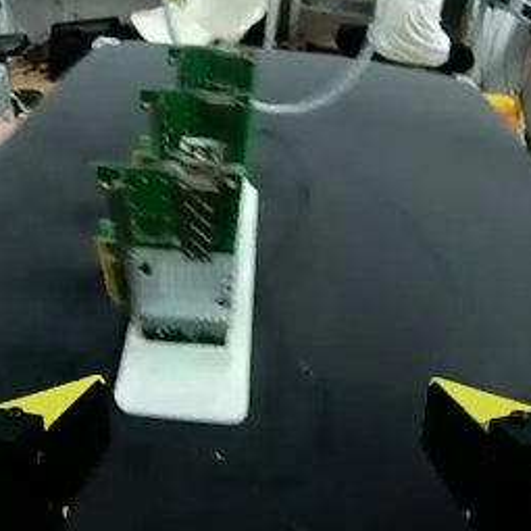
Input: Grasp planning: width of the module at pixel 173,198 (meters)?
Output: 0.060
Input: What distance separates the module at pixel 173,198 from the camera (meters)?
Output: 0.183
